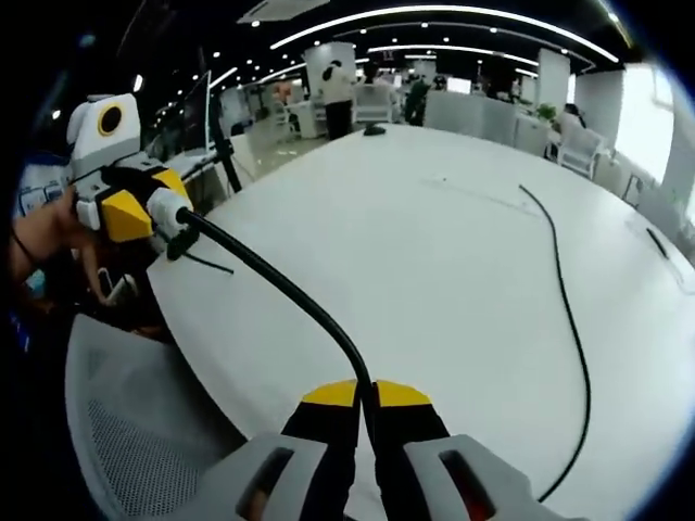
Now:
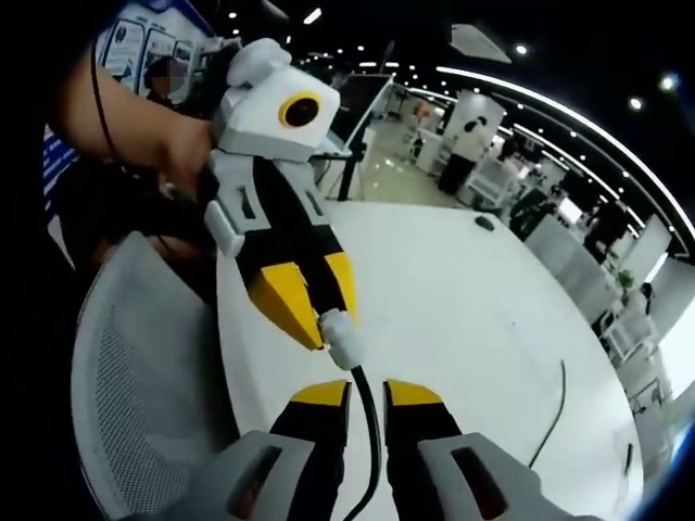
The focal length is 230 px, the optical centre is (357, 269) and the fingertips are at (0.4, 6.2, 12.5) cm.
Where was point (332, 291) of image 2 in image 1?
[154, 185]
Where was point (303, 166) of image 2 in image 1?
[137, 154]
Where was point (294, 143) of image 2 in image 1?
[120, 143]
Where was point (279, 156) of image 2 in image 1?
[115, 158]
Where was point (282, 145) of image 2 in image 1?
[113, 149]
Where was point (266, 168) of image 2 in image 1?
[110, 170]
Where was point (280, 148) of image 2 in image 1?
[112, 151]
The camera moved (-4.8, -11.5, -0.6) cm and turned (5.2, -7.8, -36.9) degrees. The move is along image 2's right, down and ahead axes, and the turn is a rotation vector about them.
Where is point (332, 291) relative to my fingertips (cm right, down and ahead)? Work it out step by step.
Same point in image 1: (154, 185)
Lens distortion: too large to triangulate
Depth by eye: about 13.1 cm
Right of the camera = (x - centre x) * depth / focal length = (332 - 357) * 13.1 / 230 = -1.4 cm
Down from the camera = (y - centre y) * depth / focal length = (291 - 269) * 13.1 / 230 = 1.3 cm
Offset = (right, down, depth) - fingertips = (-1.4, 1.3, 13.1) - (0.4, 6.2, 12.5) = (-1.8, -4.9, 0.6) cm
Would closing now pinch that exact spot? no
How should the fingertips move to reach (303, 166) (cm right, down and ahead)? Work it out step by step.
Same point in image 1: (137, 154)
Lens distortion: too large to triangulate
Depth by eye: about 16.5 cm
Right of the camera: about -4.2 cm
Down from the camera: about -8.1 cm
Offset = (right, down, depth) - fingertips = (-4.2, -8.1, 16.5) - (0.4, 6.2, 12.5) = (-4.6, -14.3, 4.0) cm
Would closing now pinch that exact spot? no
